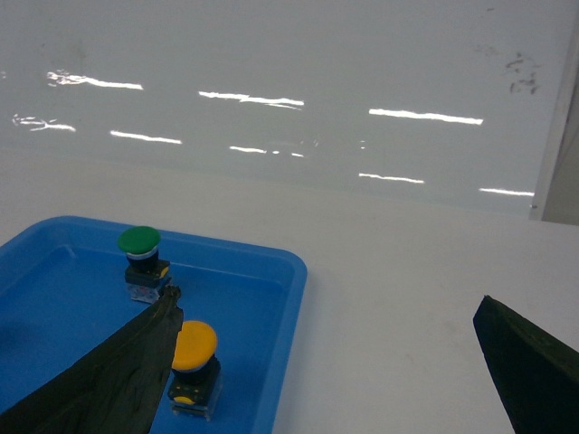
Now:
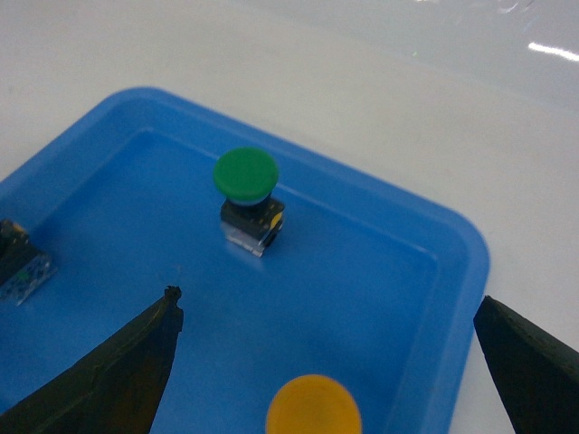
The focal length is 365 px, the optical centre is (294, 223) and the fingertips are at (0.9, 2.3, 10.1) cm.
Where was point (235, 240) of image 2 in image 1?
[139, 298]
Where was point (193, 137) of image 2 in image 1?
[100, 244]
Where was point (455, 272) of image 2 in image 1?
[288, 285]
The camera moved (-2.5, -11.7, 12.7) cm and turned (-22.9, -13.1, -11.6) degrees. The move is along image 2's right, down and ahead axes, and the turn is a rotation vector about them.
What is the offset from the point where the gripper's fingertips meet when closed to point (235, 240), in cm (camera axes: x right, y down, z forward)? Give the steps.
Match in image 1: (139, 298)
Lens distortion: small
Corrected for the turn = (139, 298) rotated by (22.9, 13.1, 11.6) degrees = (233, 127)
Parallax in y = 127 - 240 = -113 px
Pixels from centre = 127 - 223 = -96 px
Depth = (focal length × move down - pixels from centre × move ahead) / parallax = (365 × (-11.7) - (-96) × 12.7) / (-113) = (-4270.5 - (-1219.2)) / (-113) = -3051.3 / (-113) = 27.0 cm
Right of the camera = (x - centre x) × depth / focal length = (235 - 294) × 27.0 / 365 = -4.4 cm
Down from the camera = (y - centre y) × depth / focal length = (240 - 223) × 27.0 / 365 = 1.3 cm
Offset = (right, down, depth) - fingertips = (-4.4, 1.3, 27.0) - (0.9, 2.3, 10.1) = (-5.3, -1.0, 16.9) cm
If I closed now, would that point be between the fingertips? no
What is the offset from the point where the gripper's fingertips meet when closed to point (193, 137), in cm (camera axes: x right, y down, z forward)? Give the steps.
Match in image 1: (100, 244)
Lens distortion: small
Corrected for the turn = (100, 244) rotated by (22.9, 13.1, 11.6) degrees = (202, 66)
Parallax in y = 66 - 137 = -71 px
Pixels from centre = 66 - 223 = -157 px
Depth = (focal length × move down - pixels from centre × move ahead) / parallax = (365 × (-11.7) - (-157) × 12.7) / (-71) = (-4270.5 - (-1993.9)) / (-71) = -2276.6 / (-71) = 32.1 cm
Right of the camera = (x - centre x) × depth / focal length = (193 - 294) × 32.1 / 365 = -8.9 cm
Down from the camera = (y - centre y) × depth / focal length = (137 - 223) × 32.1 / 365 = -7.6 cm
Offset = (right, down, depth) - fingertips = (-8.9, -7.6, 32.1) - (0.9, 2.3, 10.1) = (-9.8, -9.9, 22.0) cm
If I closed now, would that point be between the fingertips? no
